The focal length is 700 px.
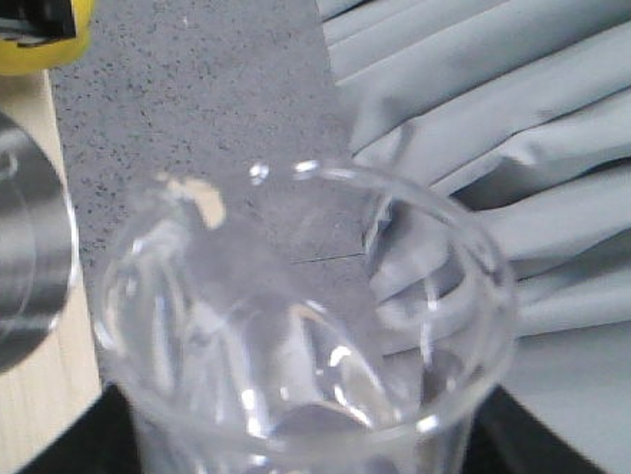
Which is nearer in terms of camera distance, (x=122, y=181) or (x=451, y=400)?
(x=451, y=400)

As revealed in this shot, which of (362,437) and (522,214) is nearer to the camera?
(362,437)

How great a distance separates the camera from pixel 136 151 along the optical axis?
0.355 m

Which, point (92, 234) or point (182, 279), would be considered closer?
point (182, 279)

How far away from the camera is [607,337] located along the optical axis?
1.697 ft

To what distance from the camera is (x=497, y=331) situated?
0.250 metres

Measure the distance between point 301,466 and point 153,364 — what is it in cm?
3.5

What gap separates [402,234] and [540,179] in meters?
0.393

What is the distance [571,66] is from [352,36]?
18.3 cm

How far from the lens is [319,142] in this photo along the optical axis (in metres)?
0.536

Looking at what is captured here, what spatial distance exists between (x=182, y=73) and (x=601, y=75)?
27.4 cm

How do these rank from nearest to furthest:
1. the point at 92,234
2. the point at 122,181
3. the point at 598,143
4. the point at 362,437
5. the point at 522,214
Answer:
the point at 362,437, the point at 92,234, the point at 122,181, the point at 598,143, the point at 522,214

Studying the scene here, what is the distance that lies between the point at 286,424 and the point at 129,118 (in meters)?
0.282

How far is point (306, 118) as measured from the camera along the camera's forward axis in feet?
1.728

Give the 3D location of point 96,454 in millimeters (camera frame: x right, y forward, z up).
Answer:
(-26, 84, -26)

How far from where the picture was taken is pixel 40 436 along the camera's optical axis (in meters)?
0.252

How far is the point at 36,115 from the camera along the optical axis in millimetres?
281

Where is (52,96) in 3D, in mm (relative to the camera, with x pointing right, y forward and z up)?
(-110, 290, 58)

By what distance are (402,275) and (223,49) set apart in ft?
1.177

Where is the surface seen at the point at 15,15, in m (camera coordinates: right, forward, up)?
(-0.078, 0.180, 0.058)

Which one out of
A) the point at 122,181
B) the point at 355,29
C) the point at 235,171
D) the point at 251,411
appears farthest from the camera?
the point at 355,29

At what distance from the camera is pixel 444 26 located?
534mm

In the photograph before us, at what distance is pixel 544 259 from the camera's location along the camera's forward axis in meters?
0.498
